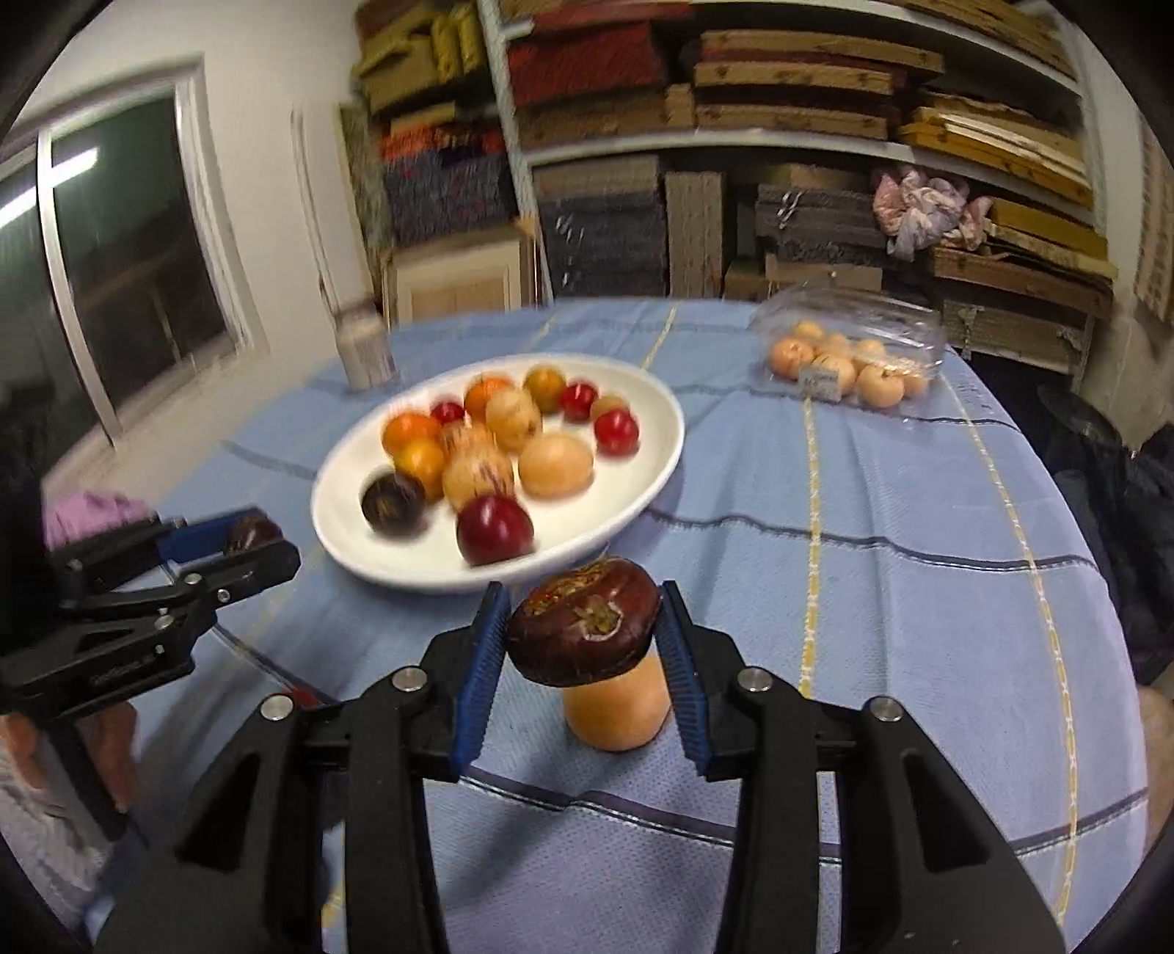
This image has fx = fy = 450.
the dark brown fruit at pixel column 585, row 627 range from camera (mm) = 104
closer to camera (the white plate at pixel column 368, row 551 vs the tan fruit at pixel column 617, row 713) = tan fruit
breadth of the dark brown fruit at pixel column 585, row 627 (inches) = 1.6
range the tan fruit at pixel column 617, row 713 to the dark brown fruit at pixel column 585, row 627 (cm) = 6.9
